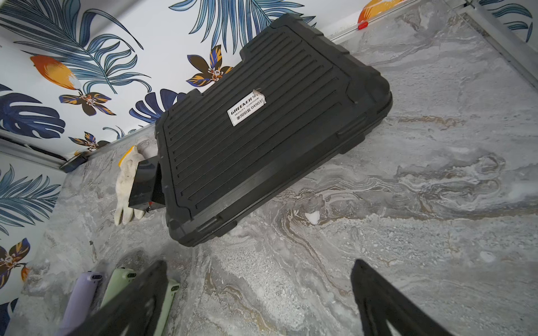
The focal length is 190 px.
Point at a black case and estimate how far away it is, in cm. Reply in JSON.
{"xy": [227, 166], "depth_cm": 28.5}
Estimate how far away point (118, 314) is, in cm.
6.1
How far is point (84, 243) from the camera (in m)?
0.481
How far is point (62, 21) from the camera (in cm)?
35.5
